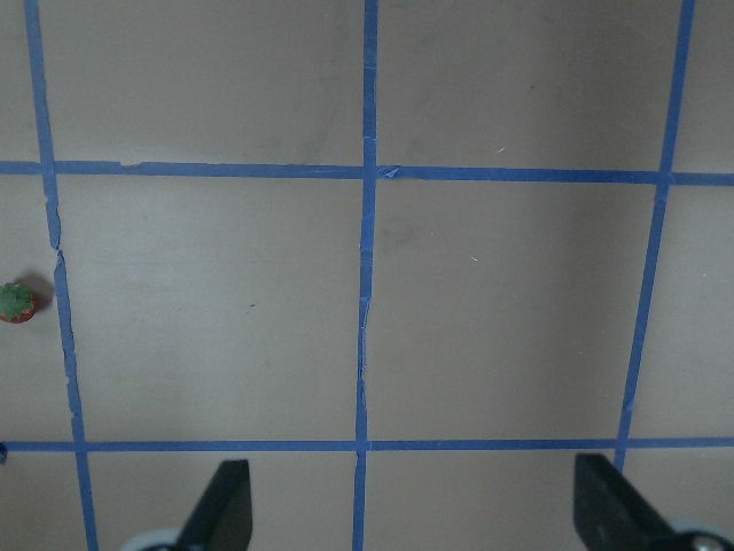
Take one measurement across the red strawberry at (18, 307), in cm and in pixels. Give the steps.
True span ≈ 3.0 cm
Edge pixels: (18, 284), (18, 323)
Span in the image = 323 − 284 = 39 px
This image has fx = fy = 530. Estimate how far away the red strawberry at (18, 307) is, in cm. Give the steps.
Distance from the camera = focal length × true span / span in the image = 530 × 3.0 / 39 = 40.8 cm
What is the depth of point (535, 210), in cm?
42.5
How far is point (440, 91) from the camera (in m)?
0.399
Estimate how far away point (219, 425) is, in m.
0.457
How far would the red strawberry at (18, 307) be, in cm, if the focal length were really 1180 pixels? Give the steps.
Distance from the camera = focal length × true span / span in the image = 1180 × 3.0 / 39 = 90.8 cm
